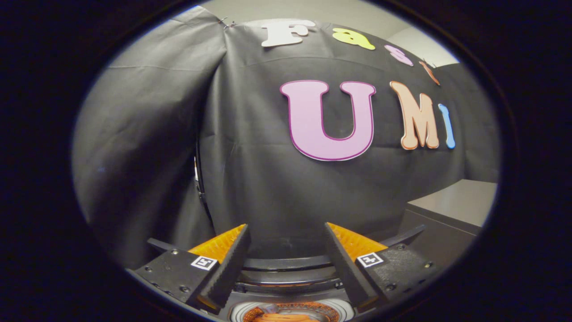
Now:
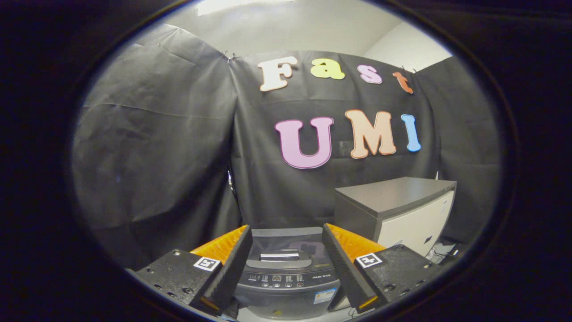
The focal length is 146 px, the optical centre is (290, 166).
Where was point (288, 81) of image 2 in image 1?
[303, 38]
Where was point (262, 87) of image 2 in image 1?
[264, 43]
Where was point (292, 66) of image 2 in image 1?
[308, 28]
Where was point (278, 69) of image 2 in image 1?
[289, 29]
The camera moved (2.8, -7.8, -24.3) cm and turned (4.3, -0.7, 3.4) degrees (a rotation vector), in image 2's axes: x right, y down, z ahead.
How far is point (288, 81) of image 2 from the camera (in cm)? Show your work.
Same point in image 1: (303, 38)
Lens distortion: too large to triangulate
Estimated depth ≈ 65.4 cm
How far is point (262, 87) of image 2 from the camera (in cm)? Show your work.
Same point in image 1: (264, 43)
Lens distortion: too large to triangulate
Estimated depth ≈ 64.6 cm
